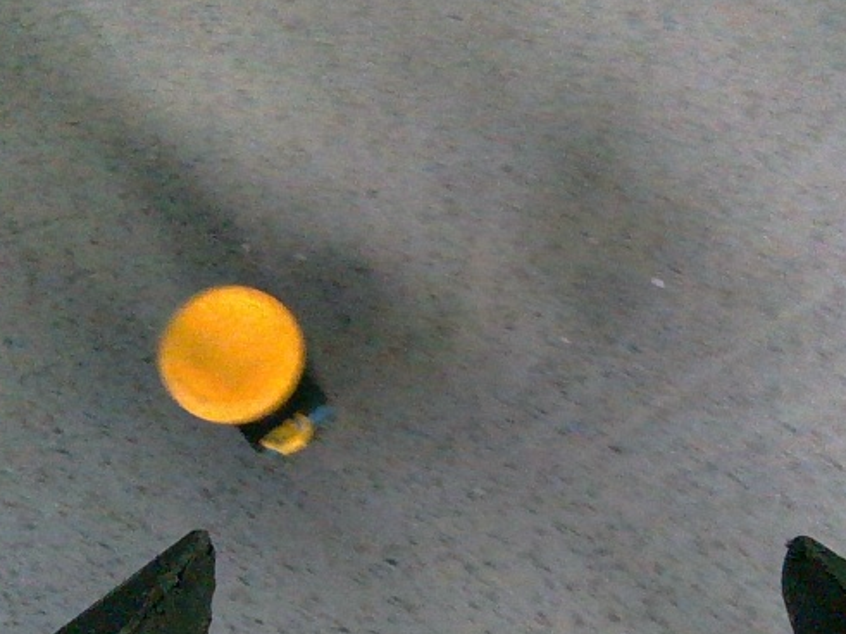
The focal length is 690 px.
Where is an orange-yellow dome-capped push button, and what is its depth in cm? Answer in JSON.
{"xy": [233, 341], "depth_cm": 17.8}
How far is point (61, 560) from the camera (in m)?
0.240
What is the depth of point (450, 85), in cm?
28.2
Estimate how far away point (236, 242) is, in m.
0.267
